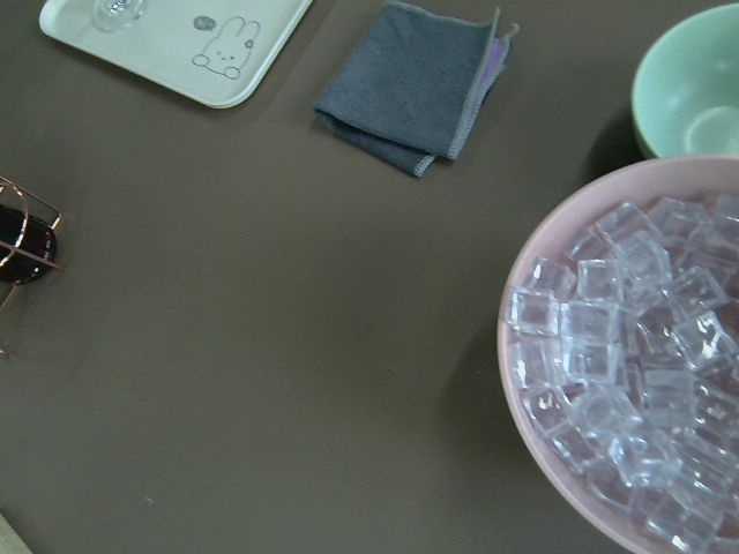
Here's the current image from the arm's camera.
Along the camera's viewing axis, the spot at pixel x=284, y=379 is 40.1 cm out.
The spot at pixel x=549, y=486 sits 33.4 cm from the camera.
Between the spot at pixel x=352, y=114 and the spot at pixel x=692, y=224, the greater distance from the camera belongs to the spot at pixel x=352, y=114.
